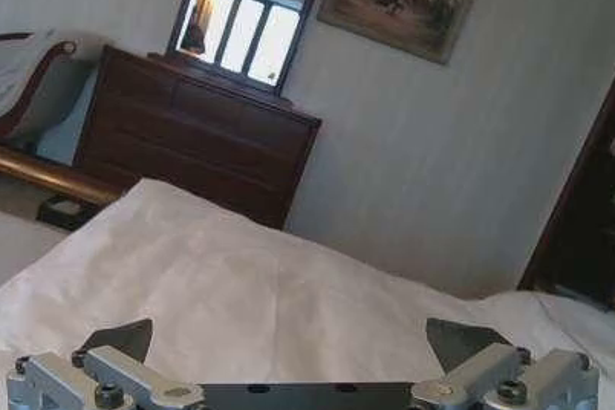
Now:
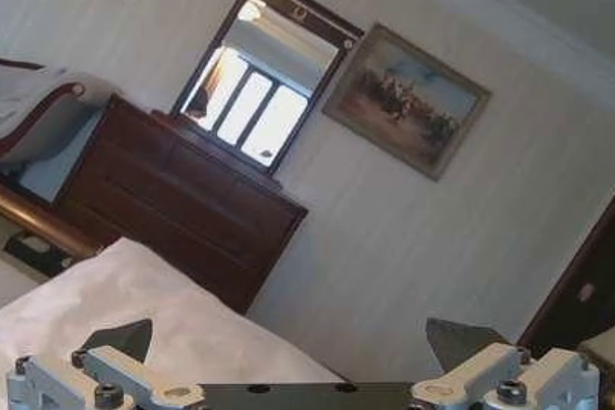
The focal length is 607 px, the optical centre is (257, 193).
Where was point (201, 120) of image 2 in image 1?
[201, 54]
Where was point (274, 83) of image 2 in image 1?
[266, 4]
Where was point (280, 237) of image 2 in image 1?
[300, 153]
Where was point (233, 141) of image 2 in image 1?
[237, 69]
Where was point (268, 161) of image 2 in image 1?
[274, 80]
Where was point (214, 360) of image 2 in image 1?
[251, 270]
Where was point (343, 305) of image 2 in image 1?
[375, 207]
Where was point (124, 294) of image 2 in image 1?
[153, 226]
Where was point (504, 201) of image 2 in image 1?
[518, 71]
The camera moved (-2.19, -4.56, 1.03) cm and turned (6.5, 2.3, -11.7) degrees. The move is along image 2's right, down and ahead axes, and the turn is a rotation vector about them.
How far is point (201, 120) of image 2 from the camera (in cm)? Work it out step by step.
Same point in image 1: (201, 54)
Lens distortion: small
Without the rotation = (201, 54) rotated by (-6.5, -2.3, 11.7) degrees = (200, 113)
Disparity in y = 113 - 120 = -7 px, too small to triangulate
Depth by eye ≈ 343.5 cm
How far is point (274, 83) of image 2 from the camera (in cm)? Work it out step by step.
Same point in image 1: (266, 4)
Lens distortion: small
Without the rotation = (266, 4) rotated by (-6.5, -2.3, 11.7) degrees = (272, 80)
Disparity in y = 80 - 83 = -3 px, too small to triangulate
Depth by eye ≈ 342.7 cm
